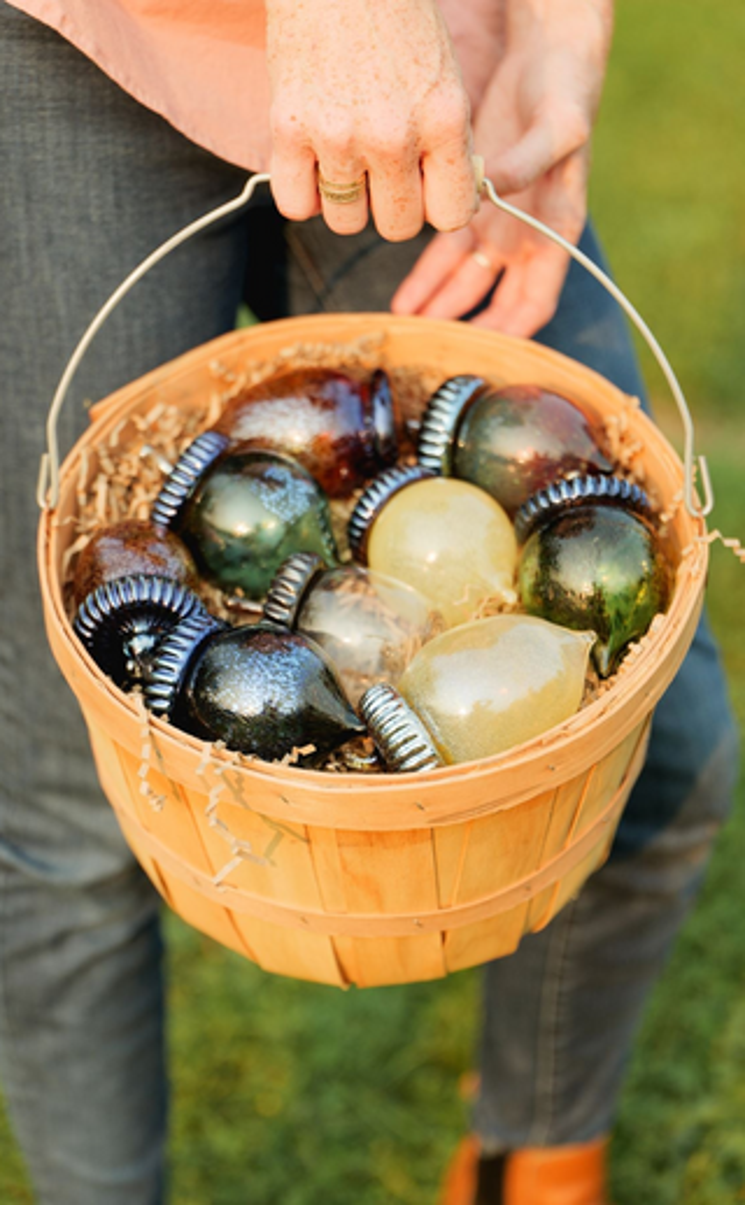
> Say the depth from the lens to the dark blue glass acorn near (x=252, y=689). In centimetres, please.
73.2 cm
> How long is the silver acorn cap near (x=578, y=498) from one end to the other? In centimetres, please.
5.7 cm
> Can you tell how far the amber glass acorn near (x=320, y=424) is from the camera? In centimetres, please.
86.1 cm
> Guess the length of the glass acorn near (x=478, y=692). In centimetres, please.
9.6 cm
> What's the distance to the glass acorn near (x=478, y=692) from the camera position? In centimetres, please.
74.0 cm
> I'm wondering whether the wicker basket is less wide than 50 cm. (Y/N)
Y
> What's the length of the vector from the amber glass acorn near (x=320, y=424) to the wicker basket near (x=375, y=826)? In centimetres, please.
24.0 cm
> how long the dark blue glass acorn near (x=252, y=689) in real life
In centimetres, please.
8.9 cm
